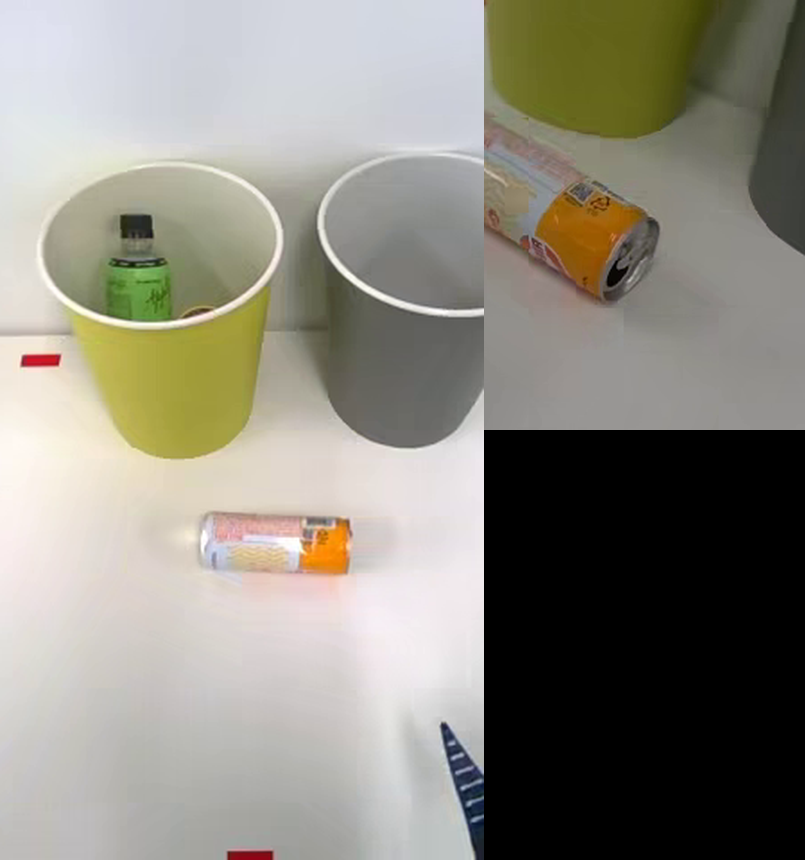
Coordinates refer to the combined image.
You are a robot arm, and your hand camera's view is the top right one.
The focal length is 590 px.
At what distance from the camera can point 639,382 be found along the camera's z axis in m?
0.286

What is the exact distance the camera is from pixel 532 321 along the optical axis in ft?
0.998

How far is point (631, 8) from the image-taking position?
1.333 feet

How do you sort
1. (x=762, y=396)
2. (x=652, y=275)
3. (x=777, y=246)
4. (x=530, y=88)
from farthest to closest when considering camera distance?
1. (x=530, y=88)
2. (x=777, y=246)
3. (x=652, y=275)
4. (x=762, y=396)

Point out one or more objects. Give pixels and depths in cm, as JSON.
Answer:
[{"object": "slim can", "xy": [539, 204], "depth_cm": 31.2}]

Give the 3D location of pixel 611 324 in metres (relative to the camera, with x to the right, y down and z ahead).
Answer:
(-0.018, 0.060, 0.313)

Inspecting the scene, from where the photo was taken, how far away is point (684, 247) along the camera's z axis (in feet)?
1.249

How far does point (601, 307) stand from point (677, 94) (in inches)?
9.03

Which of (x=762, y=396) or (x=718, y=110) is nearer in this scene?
(x=762, y=396)

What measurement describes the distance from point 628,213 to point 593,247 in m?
0.026

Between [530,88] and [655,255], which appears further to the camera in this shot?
[530,88]

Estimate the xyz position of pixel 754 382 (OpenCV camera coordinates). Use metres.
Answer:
(0.059, 0.090, 0.301)

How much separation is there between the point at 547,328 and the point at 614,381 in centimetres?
4.7

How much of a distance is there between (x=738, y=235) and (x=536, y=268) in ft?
0.474

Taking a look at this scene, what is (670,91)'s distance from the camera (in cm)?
47.7

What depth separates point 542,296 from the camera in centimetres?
32.0

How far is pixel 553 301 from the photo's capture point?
0.319 m

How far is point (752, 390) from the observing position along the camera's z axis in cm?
29.6
